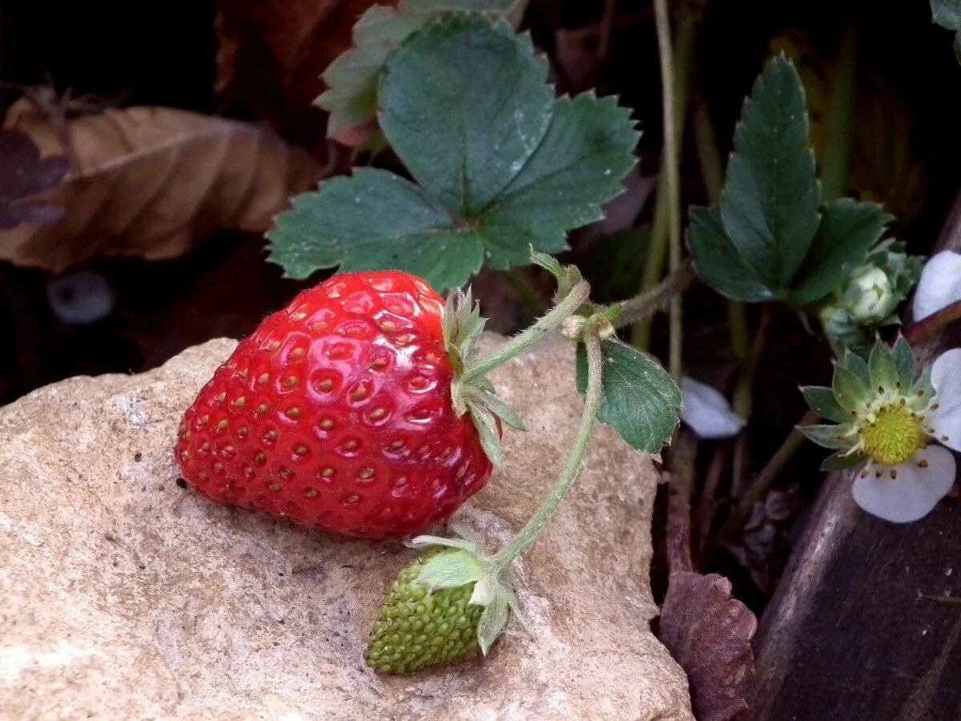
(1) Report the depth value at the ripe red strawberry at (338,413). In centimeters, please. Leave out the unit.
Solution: 20.0
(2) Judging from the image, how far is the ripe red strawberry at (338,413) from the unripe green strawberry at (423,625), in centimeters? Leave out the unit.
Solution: 2.8
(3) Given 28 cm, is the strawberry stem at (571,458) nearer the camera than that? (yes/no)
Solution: yes
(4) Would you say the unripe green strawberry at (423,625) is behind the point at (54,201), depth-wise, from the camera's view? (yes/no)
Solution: no
